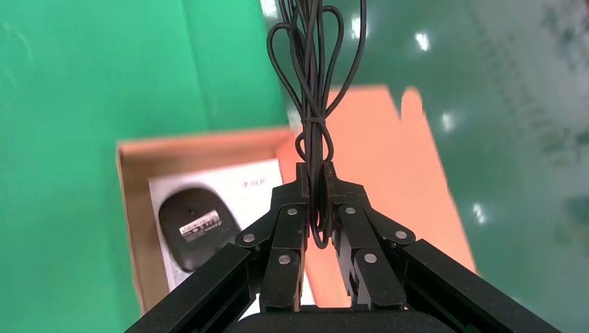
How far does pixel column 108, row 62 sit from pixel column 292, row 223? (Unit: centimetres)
Around 30.5 cm.
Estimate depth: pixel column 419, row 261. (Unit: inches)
Around 3.5 in.
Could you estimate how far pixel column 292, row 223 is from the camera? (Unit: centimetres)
Around 10.9 cm.
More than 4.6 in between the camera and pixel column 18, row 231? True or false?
True.
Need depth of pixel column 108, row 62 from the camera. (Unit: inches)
Around 12.1 in.
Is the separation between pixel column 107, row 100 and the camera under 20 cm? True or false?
False.
